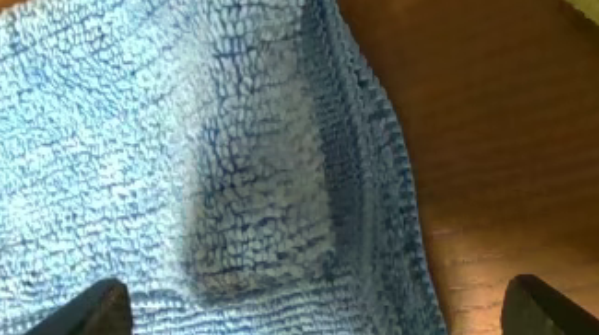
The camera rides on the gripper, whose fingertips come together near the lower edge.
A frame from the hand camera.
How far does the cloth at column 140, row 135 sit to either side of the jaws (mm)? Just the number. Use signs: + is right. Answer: -39
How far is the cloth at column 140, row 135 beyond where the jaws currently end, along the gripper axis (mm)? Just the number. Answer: 51
